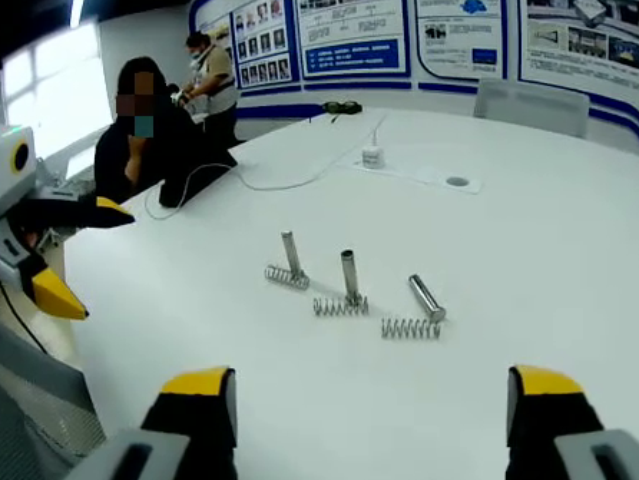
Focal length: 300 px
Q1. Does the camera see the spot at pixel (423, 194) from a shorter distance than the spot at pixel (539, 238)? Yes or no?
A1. No.

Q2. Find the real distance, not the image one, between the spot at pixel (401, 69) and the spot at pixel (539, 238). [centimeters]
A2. 223.5 centimeters.

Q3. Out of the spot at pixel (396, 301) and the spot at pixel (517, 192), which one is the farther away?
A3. The spot at pixel (517, 192).

